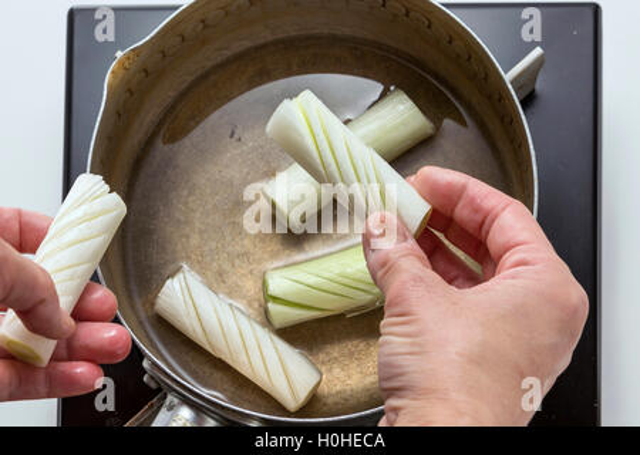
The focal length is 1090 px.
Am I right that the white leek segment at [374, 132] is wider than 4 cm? No.
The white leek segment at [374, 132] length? Approximately 8.0 cm.
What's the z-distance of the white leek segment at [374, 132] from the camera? It's about 49.3 cm away.
